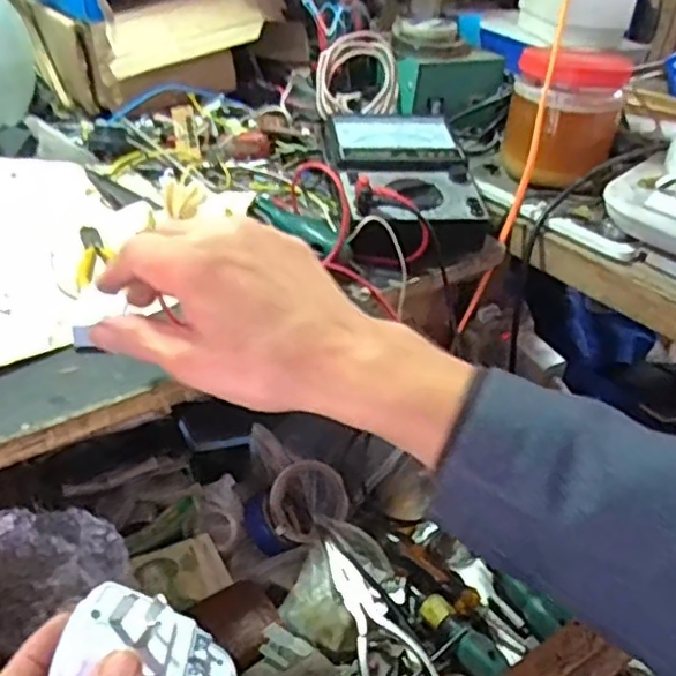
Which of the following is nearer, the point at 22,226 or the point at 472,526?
the point at 472,526

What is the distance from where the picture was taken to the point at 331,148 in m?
0.590

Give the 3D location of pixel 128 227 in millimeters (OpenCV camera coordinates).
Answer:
(-161, -85, 540)

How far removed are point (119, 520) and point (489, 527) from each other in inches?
11.22

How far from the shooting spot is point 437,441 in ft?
1.019

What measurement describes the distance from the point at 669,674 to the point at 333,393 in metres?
0.192

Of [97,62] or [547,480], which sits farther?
[97,62]

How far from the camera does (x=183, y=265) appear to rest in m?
0.311

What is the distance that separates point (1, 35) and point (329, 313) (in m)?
0.477

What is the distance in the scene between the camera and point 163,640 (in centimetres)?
31.8

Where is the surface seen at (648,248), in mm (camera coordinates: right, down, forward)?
(235, -68, 531)

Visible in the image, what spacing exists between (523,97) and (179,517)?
44.4 centimetres

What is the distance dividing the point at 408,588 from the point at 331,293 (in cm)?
26.4

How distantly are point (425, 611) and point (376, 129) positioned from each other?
39.3cm

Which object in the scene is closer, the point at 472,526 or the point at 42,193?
the point at 472,526

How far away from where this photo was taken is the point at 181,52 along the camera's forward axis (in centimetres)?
66.4

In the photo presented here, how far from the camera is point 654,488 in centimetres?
29.6

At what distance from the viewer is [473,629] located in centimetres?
47.6

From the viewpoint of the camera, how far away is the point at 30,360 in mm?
422

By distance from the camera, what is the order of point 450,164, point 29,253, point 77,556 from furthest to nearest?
1. point 450,164
2. point 29,253
3. point 77,556

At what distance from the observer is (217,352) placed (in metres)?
0.316

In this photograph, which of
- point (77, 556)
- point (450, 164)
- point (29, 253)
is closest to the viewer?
point (77, 556)

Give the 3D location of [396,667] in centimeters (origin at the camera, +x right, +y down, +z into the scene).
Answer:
(3.9, 22.1, 47.3)
